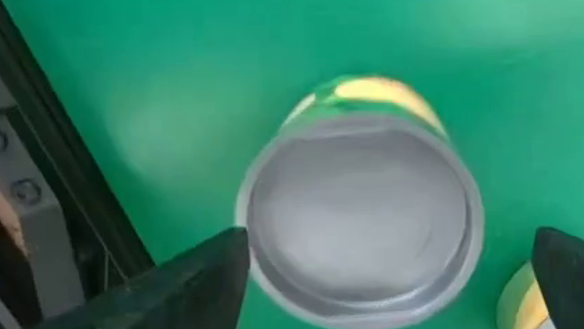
Prompt: Locate a can with one point.
Response: (362, 222)

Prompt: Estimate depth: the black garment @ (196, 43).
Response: no black garment visible

Prompt: What is the direct line distance between the spot at pixel (64, 150) and the spot at pixel (574, 13)?
Response: roughly 20 cm

Prompt: distance camera the spot at pixel (93, 78)
Response: roughly 18 cm

